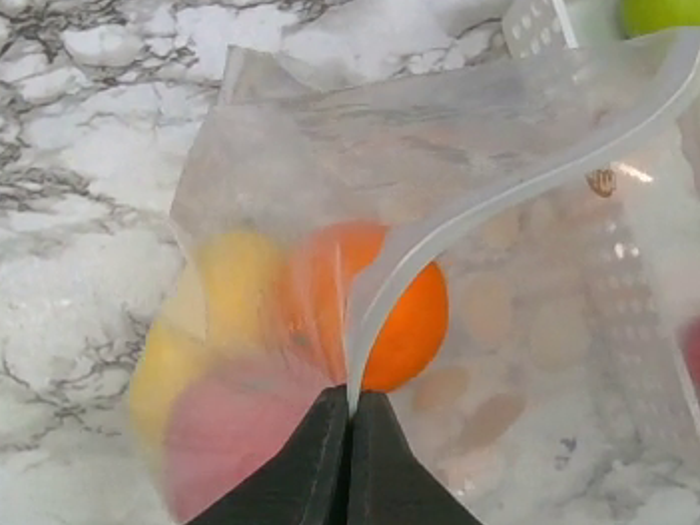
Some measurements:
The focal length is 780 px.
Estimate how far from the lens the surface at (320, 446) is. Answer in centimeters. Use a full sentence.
The surface at (320, 446) lies at roughly 11.0 cm from the camera.
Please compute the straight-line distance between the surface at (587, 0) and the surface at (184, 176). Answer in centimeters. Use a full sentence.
Measured in 3D, the distance from the surface at (587, 0) to the surface at (184, 176) is 25.9 cm.
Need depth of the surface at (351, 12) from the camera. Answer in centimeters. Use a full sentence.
The distance between the lens and the surface at (351, 12) is 45.1 cm.
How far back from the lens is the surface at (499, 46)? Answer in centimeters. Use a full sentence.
Measured from the camera, the surface at (499, 46) is 46.3 cm away.
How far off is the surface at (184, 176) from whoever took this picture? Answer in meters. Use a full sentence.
The camera is separated from the surface at (184, 176) by 0.422 m.
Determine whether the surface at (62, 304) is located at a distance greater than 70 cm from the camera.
no
